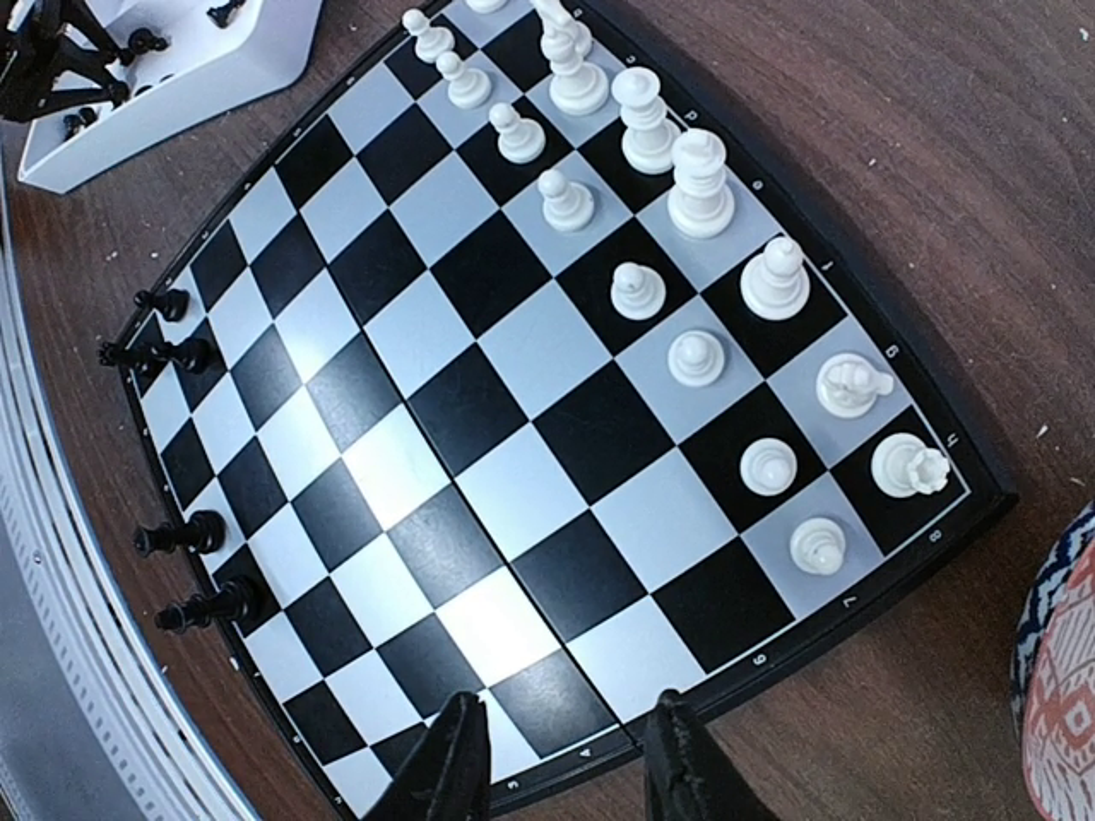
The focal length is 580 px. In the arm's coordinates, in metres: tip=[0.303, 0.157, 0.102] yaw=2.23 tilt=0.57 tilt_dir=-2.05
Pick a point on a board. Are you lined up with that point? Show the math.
Board: pixel (466, 478)
Where the gripper would land: (632, 612)
Gap right in the image ≈ -0.052 m
Gap up in the image ≈ 0.041 m
Image right, in the arm's axes = (cos(yaw), sin(yaw)) = (cos(2.23), sin(2.23)) = (-0.612, 0.790)
Image up, in the arm's axes = (-sin(yaw), cos(yaw)) = (-0.790, -0.612)
Move = gap right × image right + gap up × image up = -0.052 × (-0.612, 0.790) + 0.041 × (-0.790, -0.612) = (-0.001, -0.066) m
Target = tip + move = (0.303, 0.157) + (-0.001, -0.066) = (0.302, 0.091) m
Distance to move = √((-0.001)² + (-0.066)²) = 0.066 m
Lined up (within 0.02 m)? 0.066 ≥ 0.02, so no
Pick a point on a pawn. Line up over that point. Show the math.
Pawn: pixel (568, 200)
Where the gripper would land: (632, 612)
Gap right in the image ≈ -0.012 m
Gap up in the image ≈ 0.122 m
Image right, in the arm's axes = (cos(yaw), sin(yaw)) = (cos(2.23), sin(2.23)) = (-0.612, 0.790)
Image up, in the arm's axes = (-sin(yaw), cos(yaw)) = (-0.790, -0.612)
Move = gap right × image right + gap up × image up = -0.012 × (-0.612, 0.790) + 0.122 × (-0.790, -0.612) = (-0.089, -0.084) m
Target = tip + move = (0.303, 0.157) + (-0.089, -0.084) = (0.214, 0.073) m
Distance to move = √((-0.089)² + (-0.084)²) = 0.122 m
Already lined up (within 0.02 m)? 0.122 ≥ 0.02, so no
